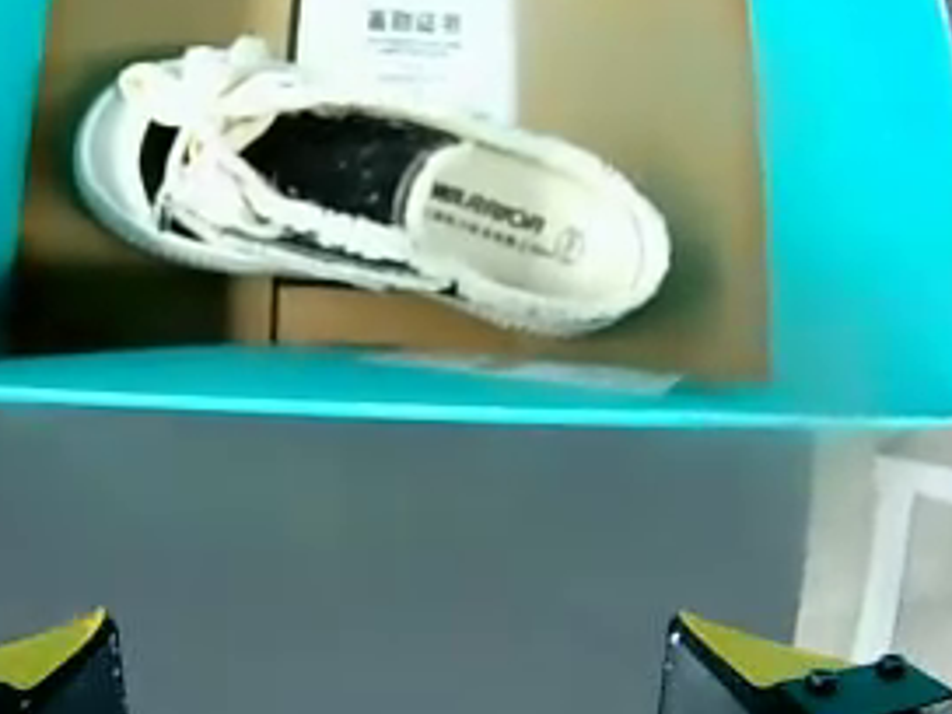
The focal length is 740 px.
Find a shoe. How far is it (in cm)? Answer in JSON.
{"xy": [236, 169], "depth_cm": 25.6}
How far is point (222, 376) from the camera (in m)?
0.232
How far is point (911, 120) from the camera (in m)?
0.223
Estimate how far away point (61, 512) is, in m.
0.347
